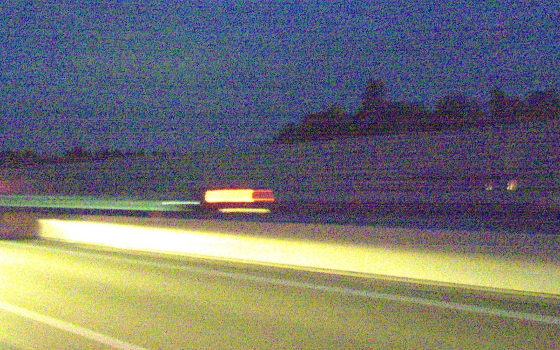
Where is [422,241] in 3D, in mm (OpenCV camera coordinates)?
(2220, 1016, 8379)

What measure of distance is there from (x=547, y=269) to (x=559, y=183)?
20024 mm

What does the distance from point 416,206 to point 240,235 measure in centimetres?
1884

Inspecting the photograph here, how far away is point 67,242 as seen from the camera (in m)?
16.1

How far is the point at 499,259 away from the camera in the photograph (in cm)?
757

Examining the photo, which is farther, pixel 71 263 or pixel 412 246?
pixel 71 263

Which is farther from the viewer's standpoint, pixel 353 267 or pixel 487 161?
pixel 487 161

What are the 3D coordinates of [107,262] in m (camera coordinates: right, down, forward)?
(-3.78, 1.86, 11.78)

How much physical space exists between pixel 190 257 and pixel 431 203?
19.7 meters

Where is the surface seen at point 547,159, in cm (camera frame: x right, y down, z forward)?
(1256, -69, 2517)

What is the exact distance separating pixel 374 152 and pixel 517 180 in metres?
8.30

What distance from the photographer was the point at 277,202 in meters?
22.6

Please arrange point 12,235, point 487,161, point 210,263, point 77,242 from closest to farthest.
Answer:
point 210,263 < point 77,242 < point 12,235 < point 487,161

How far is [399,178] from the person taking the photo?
100.0 ft

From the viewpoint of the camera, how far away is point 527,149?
84.6ft

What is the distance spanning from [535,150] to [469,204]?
3902mm

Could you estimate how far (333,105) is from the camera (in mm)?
70868

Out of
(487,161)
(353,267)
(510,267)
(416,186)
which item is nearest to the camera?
(510,267)

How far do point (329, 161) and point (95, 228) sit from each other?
807 inches

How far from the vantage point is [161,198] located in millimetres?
45997

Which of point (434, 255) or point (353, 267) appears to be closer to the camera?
point (434, 255)

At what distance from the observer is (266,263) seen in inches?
412

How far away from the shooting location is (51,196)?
6070 cm
